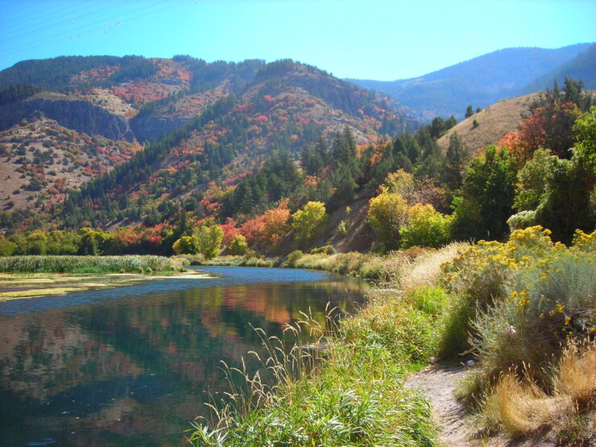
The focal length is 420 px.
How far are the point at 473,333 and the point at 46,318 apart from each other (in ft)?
64.4

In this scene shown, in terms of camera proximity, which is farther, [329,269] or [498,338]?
[329,269]

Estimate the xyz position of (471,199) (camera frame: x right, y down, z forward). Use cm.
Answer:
(1608, -224, 3884)

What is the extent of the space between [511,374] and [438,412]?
164cm

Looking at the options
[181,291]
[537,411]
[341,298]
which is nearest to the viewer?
[537,411]

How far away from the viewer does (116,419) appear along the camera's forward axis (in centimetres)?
955

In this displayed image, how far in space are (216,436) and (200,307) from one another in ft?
62.7

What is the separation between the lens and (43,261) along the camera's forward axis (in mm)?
45969

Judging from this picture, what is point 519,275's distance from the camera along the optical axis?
8.96 metres

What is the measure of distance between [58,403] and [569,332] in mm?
11274

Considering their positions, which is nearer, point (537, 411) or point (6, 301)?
point (537, 411)

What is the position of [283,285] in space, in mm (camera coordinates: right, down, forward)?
(-1325, 5830, 39406)

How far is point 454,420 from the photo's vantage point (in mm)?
7320

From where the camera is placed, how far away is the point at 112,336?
17406 mm

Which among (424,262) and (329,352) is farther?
(424,262)

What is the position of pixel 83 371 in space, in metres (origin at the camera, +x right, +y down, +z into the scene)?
(-6.57, 4.54, 12.84)

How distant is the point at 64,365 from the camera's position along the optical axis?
13.4 m

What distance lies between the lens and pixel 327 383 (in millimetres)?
8008

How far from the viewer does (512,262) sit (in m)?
9.99

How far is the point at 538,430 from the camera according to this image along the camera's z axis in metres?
5.65

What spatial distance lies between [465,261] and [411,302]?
14.0 feet

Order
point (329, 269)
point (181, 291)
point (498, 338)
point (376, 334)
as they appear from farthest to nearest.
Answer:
1. point (329, 269)
2. point (181, 291)
3. point (376, 334)
4. point (498, 338)

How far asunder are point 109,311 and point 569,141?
53.3 m
